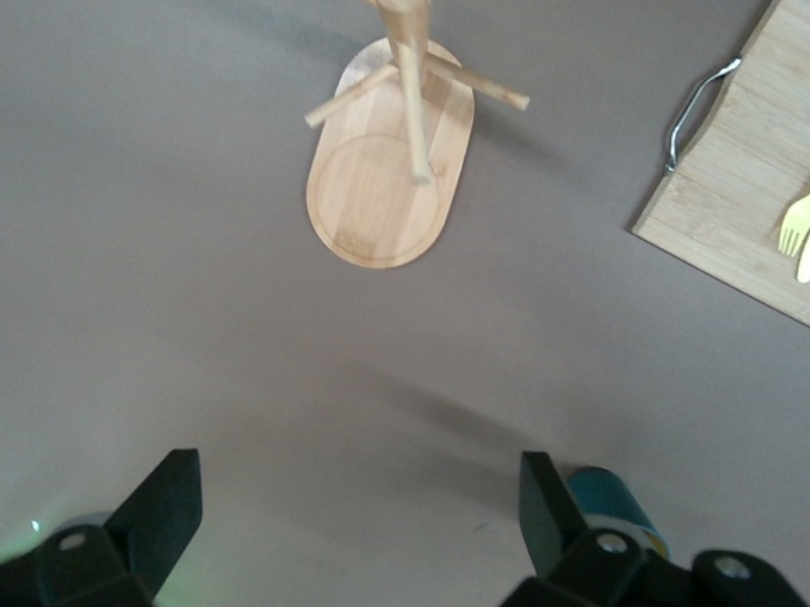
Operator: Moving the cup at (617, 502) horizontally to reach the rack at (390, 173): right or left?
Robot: left
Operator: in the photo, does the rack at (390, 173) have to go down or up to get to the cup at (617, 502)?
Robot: down
